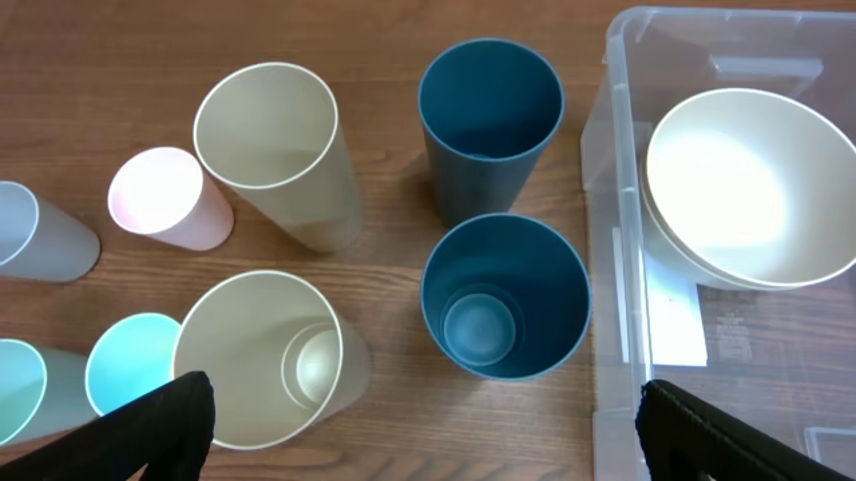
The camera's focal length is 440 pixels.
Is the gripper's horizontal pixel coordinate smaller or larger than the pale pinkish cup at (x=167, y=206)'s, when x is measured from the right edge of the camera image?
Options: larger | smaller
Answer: smaller
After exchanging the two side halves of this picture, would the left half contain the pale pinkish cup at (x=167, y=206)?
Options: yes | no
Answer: no
